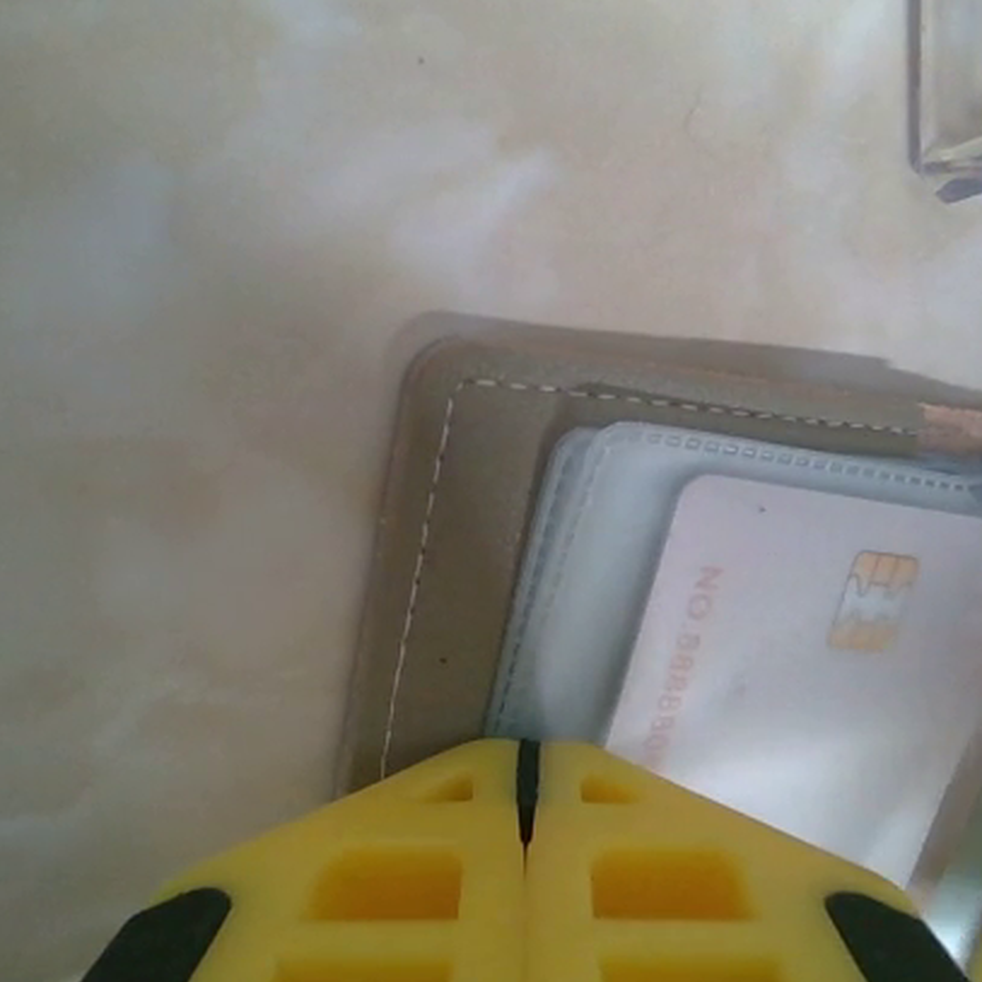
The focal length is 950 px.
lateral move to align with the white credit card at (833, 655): 3.7 centimetres to the right
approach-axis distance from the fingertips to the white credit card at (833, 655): 2.4 centimetres
